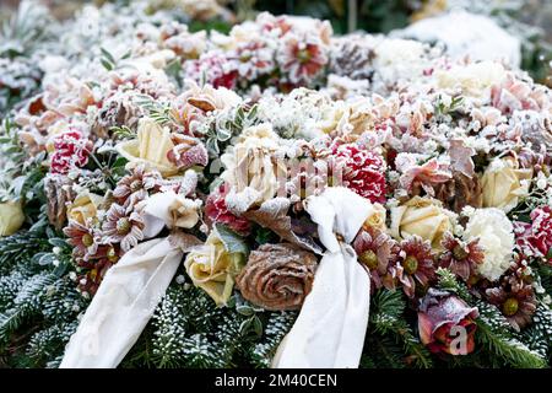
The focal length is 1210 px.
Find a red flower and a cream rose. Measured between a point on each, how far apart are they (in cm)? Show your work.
Red flower: at (447, 323), depth: about 105.6 cm
Cream rose: at (254, 163), depth: about 109.9 cm
Difference in the image plane: about 21.9 cm
Depth difference = 109.9 - 105.6 = 4.3 cm
Distance = sqrt(difference in the image plane^2 + depth difference^2) = sqrt(21.9^2 + 4.3^2) = 22.3 cm
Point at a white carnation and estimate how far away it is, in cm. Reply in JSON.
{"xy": [492, 240], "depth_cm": 110.0}
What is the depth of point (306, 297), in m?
1.063
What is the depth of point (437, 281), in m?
1.096
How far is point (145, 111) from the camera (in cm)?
119.9
